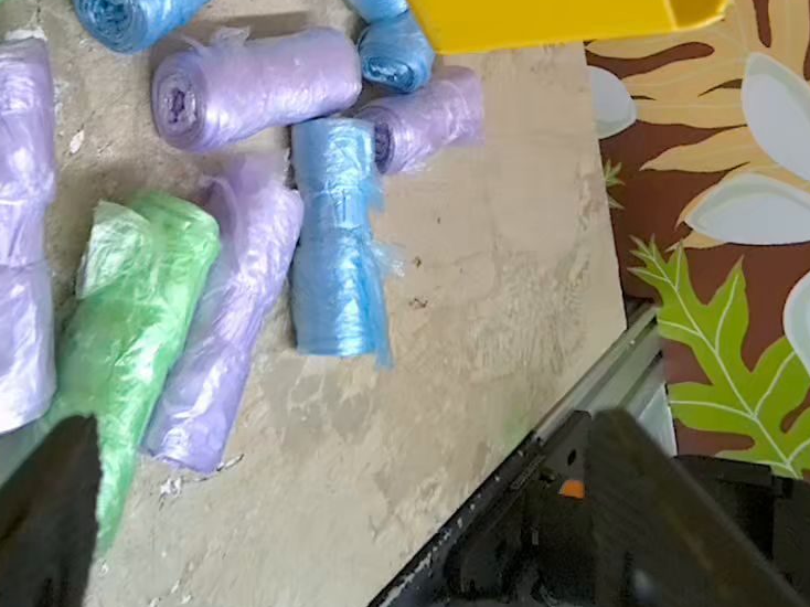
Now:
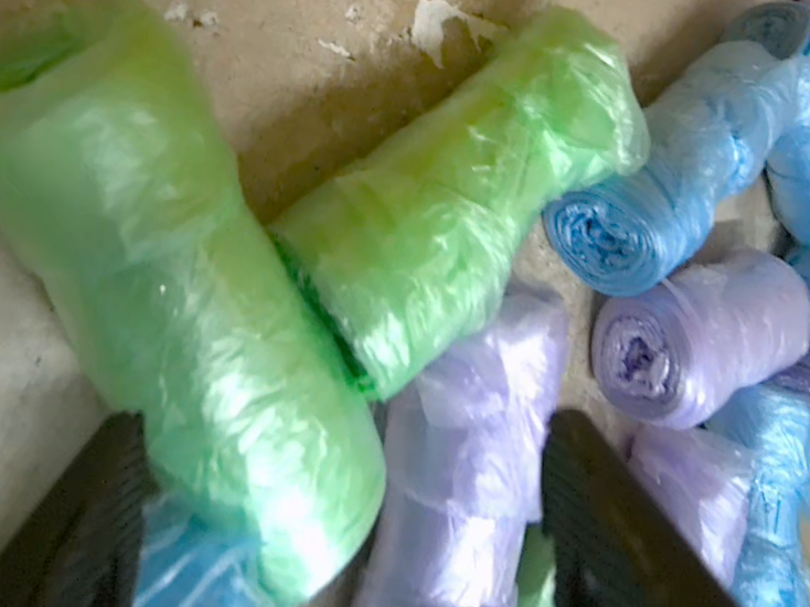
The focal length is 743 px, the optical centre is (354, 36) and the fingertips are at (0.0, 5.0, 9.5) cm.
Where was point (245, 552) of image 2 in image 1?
out of view
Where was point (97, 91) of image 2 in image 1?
out of view
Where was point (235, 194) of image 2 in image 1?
out of view
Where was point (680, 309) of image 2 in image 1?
[201, 57]
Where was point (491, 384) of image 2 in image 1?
out of view
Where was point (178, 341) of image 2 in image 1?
out of view
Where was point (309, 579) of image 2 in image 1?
out of view
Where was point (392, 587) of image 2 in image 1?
out of view
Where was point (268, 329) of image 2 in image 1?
out of view
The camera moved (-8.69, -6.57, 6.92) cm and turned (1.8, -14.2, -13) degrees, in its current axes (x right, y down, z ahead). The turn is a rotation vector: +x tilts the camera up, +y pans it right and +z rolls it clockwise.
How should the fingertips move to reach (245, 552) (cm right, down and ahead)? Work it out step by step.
Match in image 1: out of view, so can't triangulate
Estimated depth ≈ 12.4 cm
Right of the camera ≈ -1.8 cm
Down from the camera ≈ 8.1 cm
From the fingertips = (right, down, depth) − fingertips = (-1.8, 8.1, 12.4) − (0.0, 5.0, 9.5) = (-1.8, 3.1, 2.9) cm
Between the fingers? no
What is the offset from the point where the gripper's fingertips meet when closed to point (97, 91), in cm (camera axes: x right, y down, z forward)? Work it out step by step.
Match in image 1: out of view, so can't triangulate
Estimated depth ≈ 10.7 cm
Right of the camera = (x − centre x) × depth / focal length = (97 − 354) × 10.7 / 743 = -3.7 cm
Down from the camera = (y − centre y) × depth / focal length = (91 − 36) × 10.7 / 743 = 0.8 cm
From the fingertips = (right, down, depth) − fingertips = (-3.7, 0.8, 10.7) − (0.0, 5.0, 9.5) = (-3.7, -4.2, 1.2) cm
Between the fingers? no
